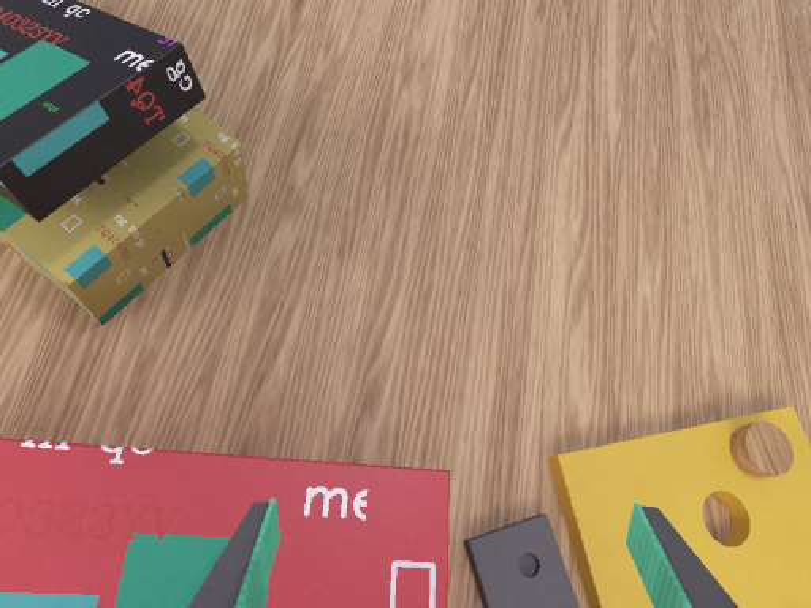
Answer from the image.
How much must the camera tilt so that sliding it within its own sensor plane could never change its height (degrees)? 24 degrees
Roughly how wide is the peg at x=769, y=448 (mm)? 30 mm
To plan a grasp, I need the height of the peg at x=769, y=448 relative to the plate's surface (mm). 13 mm
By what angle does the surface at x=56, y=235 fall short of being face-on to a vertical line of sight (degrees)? 0 degrees
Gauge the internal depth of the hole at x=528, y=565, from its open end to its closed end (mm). 4 mm
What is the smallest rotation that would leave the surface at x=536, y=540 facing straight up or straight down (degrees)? 0 degrees
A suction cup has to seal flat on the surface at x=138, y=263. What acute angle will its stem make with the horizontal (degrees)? 0 degrees
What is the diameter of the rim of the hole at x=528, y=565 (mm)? 12 mm
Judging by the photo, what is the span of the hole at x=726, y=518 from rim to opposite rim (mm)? 29 mm
